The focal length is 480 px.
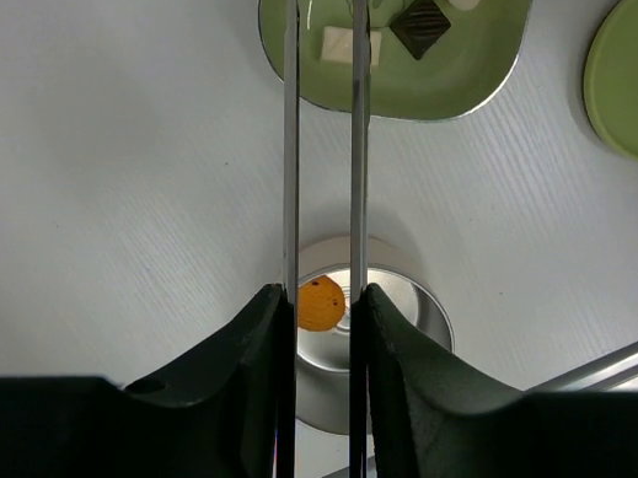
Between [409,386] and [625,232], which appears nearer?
[409,386]

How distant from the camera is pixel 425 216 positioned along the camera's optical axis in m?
0.323

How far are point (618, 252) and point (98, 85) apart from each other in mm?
363

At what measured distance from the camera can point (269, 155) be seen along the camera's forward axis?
0.309 metres

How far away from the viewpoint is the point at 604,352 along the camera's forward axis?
0.358m

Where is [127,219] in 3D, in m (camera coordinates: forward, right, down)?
(0.321, -0.129, -0.013)

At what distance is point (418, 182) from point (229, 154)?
0.409 feet

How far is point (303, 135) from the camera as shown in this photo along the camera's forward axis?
30.5 cm

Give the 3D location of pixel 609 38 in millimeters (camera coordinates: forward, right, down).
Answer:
(281, 172, -119)

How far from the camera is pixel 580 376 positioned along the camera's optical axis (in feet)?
1.193

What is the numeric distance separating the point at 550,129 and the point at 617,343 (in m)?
0.173

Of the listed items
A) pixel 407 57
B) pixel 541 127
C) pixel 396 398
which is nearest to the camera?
pixel 396 398

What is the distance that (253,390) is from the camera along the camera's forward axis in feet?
0.277

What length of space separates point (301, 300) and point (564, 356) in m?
0.204

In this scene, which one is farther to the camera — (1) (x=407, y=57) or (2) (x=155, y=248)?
(2) (x=155, y=248)

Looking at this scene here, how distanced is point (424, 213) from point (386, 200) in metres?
0.027

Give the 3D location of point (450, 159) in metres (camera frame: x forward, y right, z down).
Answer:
(0.311, 0.085, -0.052)

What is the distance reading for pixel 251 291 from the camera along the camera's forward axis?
1.111ft

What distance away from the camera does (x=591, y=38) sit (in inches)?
11.35

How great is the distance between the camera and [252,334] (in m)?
0.103

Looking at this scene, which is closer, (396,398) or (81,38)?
(396,398)

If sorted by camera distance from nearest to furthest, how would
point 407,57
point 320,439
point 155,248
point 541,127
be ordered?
point 407,57, point 541,127, point 155,248, point 320,439

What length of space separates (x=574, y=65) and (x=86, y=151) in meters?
0.312
